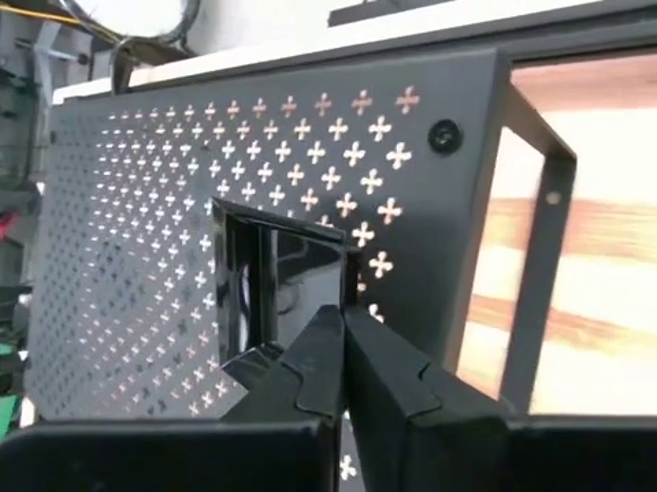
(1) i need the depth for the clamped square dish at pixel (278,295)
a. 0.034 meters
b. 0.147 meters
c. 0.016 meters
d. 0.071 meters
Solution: b
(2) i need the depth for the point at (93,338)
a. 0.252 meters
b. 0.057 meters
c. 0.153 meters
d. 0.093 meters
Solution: a
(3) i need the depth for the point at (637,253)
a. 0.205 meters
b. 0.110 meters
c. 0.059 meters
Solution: a
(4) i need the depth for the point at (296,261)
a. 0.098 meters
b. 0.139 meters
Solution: b
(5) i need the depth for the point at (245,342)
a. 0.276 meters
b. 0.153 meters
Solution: b
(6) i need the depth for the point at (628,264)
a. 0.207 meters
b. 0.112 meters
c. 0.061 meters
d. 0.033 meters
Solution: a
